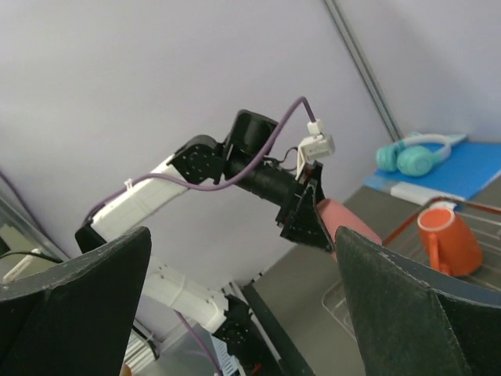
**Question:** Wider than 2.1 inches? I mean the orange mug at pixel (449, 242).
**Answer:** yes

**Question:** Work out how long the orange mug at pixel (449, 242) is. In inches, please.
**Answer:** ~4.7 inches

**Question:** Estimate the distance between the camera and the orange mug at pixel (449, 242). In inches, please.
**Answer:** ~19.5 inches

